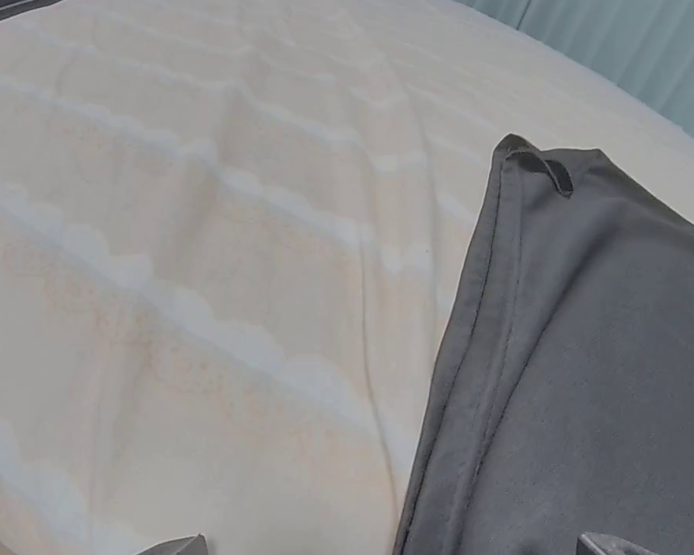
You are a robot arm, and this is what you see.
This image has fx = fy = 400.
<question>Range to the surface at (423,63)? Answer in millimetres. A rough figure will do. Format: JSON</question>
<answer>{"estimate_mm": 429}</answer>
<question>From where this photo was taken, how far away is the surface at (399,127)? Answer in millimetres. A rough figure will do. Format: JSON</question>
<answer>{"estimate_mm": 274}</answer>
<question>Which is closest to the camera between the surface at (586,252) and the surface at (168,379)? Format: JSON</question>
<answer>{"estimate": "surface at (168,379)"}</answer>
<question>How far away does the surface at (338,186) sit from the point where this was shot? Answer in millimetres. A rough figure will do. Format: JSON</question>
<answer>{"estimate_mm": 215}</answer>
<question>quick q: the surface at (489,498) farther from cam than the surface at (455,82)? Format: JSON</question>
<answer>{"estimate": false}</answer>
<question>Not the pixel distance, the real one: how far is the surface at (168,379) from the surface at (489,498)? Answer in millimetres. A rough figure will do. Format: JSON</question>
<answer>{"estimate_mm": 113}</answer>
